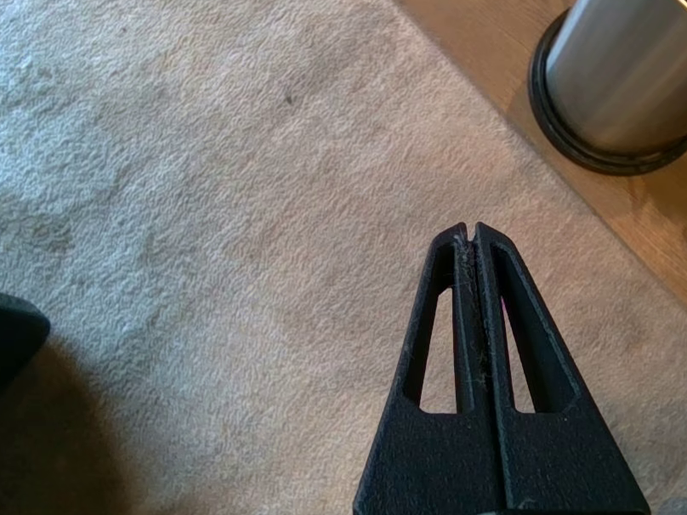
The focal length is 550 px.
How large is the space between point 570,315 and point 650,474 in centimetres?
20.8

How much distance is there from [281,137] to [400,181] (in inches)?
6.25

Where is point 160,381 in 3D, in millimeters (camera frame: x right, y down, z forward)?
(-214, 148, 689)

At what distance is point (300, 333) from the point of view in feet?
2.22

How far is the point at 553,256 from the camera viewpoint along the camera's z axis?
25.64 inches

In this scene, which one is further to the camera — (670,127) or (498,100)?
(498,100)

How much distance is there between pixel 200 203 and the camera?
0.71 metres

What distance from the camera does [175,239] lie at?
710mm

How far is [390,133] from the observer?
0.69 meters

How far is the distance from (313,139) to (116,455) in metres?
0.44

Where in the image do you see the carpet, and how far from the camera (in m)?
[175,170], 0.721 m

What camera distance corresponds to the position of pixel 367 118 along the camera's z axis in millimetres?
701

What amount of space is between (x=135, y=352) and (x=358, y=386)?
26.8 centimetres

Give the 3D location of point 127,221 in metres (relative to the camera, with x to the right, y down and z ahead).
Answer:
(-0.259, -0.043, 0.720)

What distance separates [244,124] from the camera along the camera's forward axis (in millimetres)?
719

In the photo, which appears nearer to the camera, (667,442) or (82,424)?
(667,442)

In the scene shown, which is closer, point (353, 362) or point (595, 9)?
point (595, 9)

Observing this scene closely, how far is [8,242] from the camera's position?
2.420 ft
